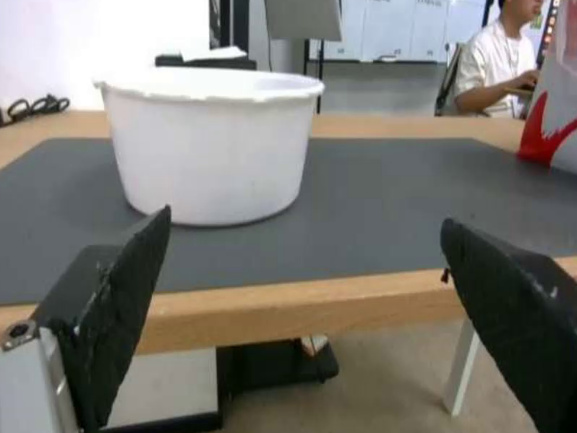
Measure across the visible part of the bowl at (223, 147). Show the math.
Real size ~ 18.6 cm
Edges: (113, 143), (306, 151)
Apparent size = sqrt((306 - 113)**2 + (151 - 143)**2) = 193 px
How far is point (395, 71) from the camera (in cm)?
316.2
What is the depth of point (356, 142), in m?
0.628
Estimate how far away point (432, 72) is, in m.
3.237
